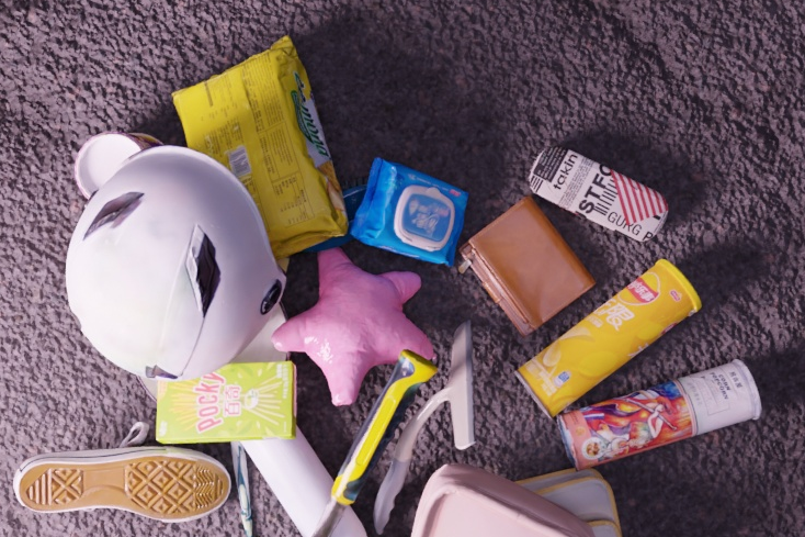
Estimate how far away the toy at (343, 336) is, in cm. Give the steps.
Opposite edges: (271, 341), (431, 341)
Real span across the view ≈ 18.0 cm
Span in the image = 431 - 271 = 160 px
Focal length ≈ 1010 px
Depth = focal length * real span / span in the image = 1010 * 18.0 / 160 = 113.6 cm
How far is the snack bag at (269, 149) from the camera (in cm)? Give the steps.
Opposite edges: (228, 68), (308, 248)
Real span across the view ≈ 21.8 cm
Span in the image = sqrt((308 - 228)^2 + (248 - 68)^2) = 197 px
Depth = focal length * real span / span in the image = 1010 * 21.8 / 197 = 111.8 cm
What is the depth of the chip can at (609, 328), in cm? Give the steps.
Opposite edges: (531, 396), (687, 279)
Real span across the view ≈ 22.1 cm
Span in the image = sqrt((687 - 531)^2 + (396 - 279)^2) = 195 px
Depth = focal length * real span / span in the image = 1010 * 22.1 / 195 = 114.5 cm
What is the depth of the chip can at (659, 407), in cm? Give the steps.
Opposite edges: (564, 445), (756, 386)
Real span across the view ≈ 22.8 cm
Span in the image = sqrt((756 - 564)^2 + (445 - 386)^2) = 201 px
Depth = focal length * real span / span in the image = 1010 * 22.8 / 201 = 114.6 cm
